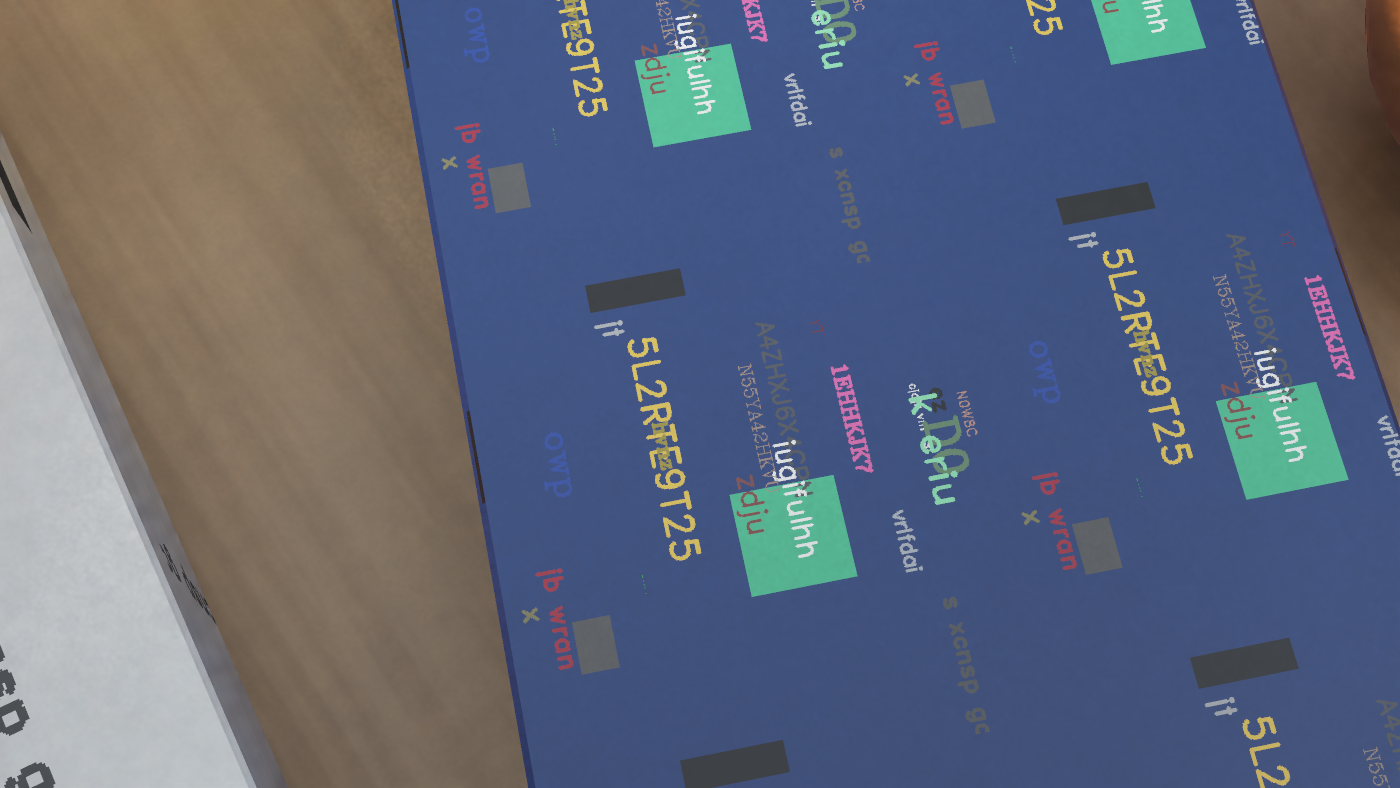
Q1. what depth is pixel (922, 162) at
Answer in mm.
A1. 251 millimetres

Q2. Pixel (705, 255): more than 100 millimetres from the lens or not? Yes or no?
A2. yes

Q3. Looking at this photo, what's the depth of pixel (943, 111) in mm?
A3. 253 millimetres

Q4. Is pixel (473, 681) more remote from the camera than pixel (962, 126)? Yes or no?
A4. yes

Q5. Depth of pixel (973, 128) from the viewer in mm?
A5. 252 millimetres

Q6. Work out how far pixel (960, 317) is from the camera's viewpoint. Answer in mm.
A6. 244 millimetres

Q7. Between pixel (973, 128) and pixel (922, 162), what's the distance in mm?
A7. 8 millimetres

